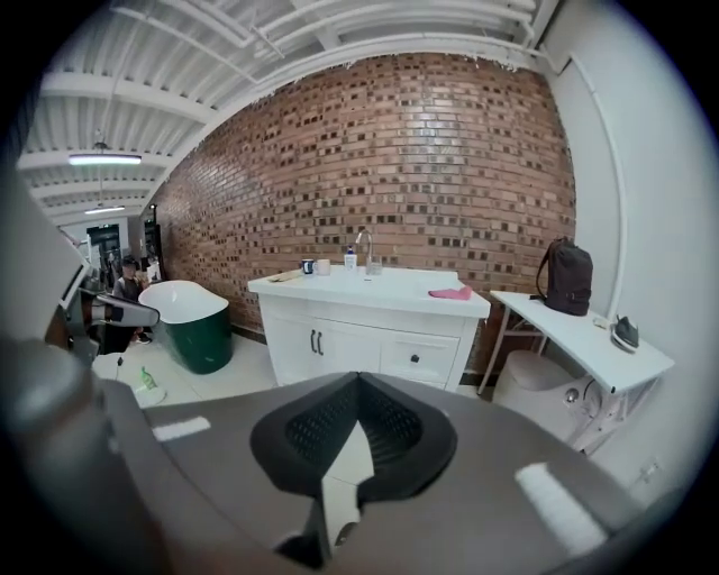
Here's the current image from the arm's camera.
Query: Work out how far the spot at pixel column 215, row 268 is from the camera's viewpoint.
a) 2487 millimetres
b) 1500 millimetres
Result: b
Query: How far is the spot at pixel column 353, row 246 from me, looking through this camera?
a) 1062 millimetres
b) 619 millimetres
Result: a
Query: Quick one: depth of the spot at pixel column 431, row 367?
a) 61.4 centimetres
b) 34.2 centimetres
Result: a
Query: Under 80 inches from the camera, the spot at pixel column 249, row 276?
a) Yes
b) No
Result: a
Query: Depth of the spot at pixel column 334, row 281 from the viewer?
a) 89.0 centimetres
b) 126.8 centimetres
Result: a
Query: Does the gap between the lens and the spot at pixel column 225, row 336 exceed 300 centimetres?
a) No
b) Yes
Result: a
